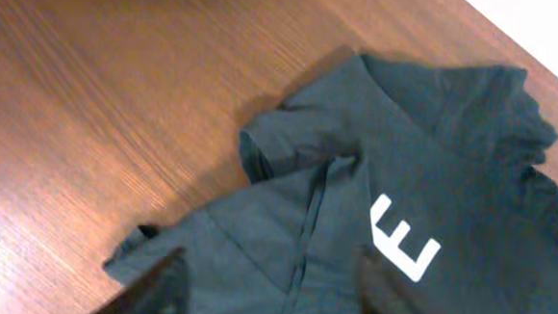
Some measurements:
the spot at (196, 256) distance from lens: 274 mm.
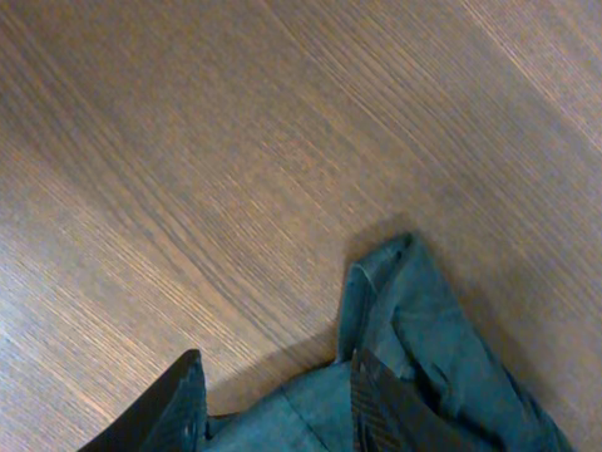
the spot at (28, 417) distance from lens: 247 mm.
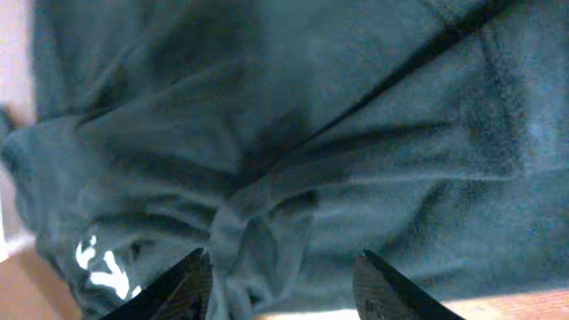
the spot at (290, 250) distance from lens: 185 mm.
